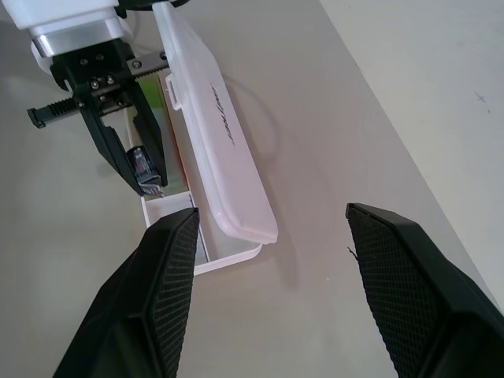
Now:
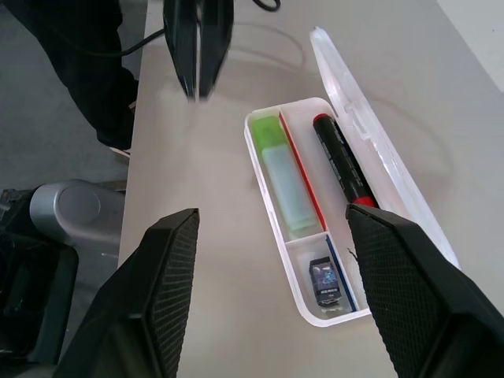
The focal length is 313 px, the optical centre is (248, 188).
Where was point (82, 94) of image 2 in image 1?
out of view
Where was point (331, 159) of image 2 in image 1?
hidden
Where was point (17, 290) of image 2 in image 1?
out of view
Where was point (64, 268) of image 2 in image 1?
out of view
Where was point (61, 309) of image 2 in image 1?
out of view
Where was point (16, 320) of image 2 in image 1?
out of view
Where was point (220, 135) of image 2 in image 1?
hidden
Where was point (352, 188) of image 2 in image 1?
hidden
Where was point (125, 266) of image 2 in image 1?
on the gripper
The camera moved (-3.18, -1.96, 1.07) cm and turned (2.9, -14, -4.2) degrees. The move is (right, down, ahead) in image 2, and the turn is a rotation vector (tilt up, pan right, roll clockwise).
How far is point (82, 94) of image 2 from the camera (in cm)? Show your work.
In image 1: out of view, so can't triangulate
Depth ≈ 85.6 cm
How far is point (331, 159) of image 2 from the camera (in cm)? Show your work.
In image 1: hidden, so can't triangulate
Depth ≈ 29.2 cm
